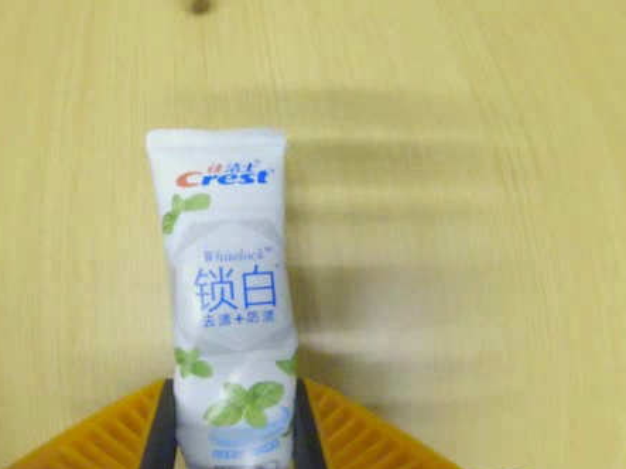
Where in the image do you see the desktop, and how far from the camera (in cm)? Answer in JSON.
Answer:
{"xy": [527, 167], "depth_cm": 25.0}

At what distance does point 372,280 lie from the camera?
228 mm

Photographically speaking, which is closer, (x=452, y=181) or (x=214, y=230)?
(x=214, y=230)

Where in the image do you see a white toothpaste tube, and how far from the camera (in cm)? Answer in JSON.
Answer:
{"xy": [222, 266], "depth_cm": 11.6}

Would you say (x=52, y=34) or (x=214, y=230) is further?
(x=52, y=34)

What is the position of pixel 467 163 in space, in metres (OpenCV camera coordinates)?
(0.090, -0.044, 0.248)

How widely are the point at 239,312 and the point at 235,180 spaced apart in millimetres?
41

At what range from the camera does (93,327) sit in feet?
0.711

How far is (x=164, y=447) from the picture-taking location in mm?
96

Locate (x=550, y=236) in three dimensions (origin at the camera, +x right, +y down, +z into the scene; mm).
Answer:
(140, 5, 240)

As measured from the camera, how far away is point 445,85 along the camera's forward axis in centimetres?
26.0

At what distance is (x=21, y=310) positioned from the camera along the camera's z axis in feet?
0.712

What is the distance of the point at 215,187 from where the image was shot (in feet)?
0.396

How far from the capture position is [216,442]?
108 mm

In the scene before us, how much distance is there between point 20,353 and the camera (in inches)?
8.26

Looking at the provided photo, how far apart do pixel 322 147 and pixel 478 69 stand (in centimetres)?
12.4

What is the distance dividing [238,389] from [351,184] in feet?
0.512

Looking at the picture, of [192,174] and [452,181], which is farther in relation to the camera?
[452,181]

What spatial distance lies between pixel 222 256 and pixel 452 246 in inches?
6.14
